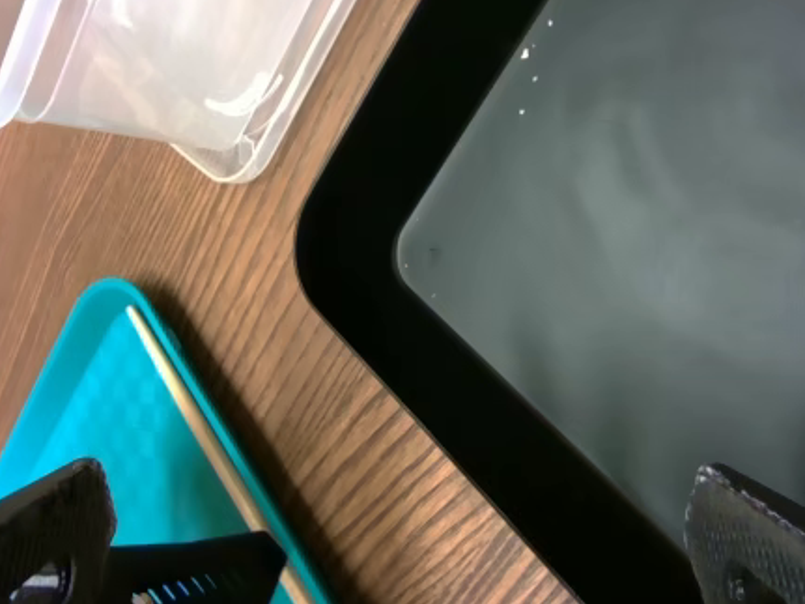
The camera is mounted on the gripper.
1. Pushing it away from the image centre, which direction does the black tray @ (585,530) go: left or right?
right
2. Suppose the arm on whichever side of the frame is closer handles the black tray @ (585,530). Is that the right-side arm?
yes
3. Which side edge, left or right, could the teal tray @ (99,414) reach only after the longer sideways trip?
right
